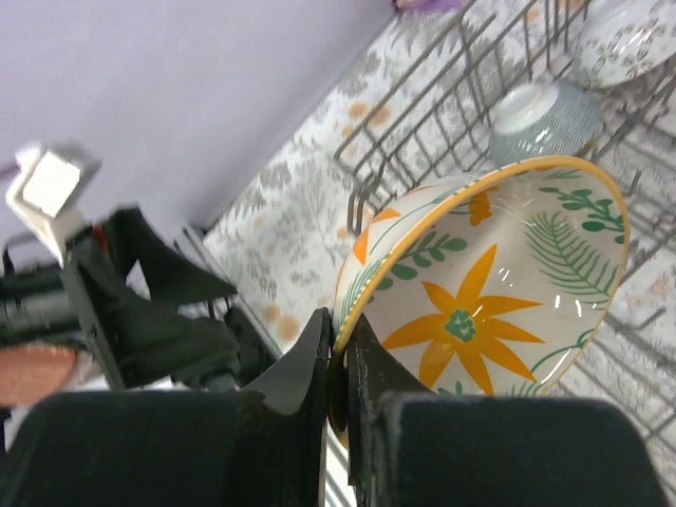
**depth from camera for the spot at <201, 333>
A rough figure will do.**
The depth is 29 cm.

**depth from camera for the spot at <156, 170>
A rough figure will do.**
The depth is 67 cm.

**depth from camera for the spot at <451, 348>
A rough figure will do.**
The depth is 18 cm.

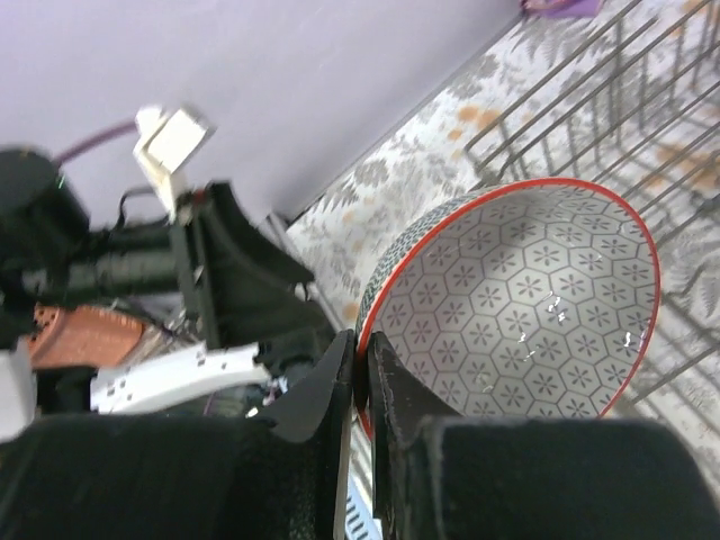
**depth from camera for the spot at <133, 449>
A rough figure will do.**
The depth is 3 cm.

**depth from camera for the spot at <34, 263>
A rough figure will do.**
The depth is 28 cm.

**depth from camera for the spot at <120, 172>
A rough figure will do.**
The depth is 63 cm.

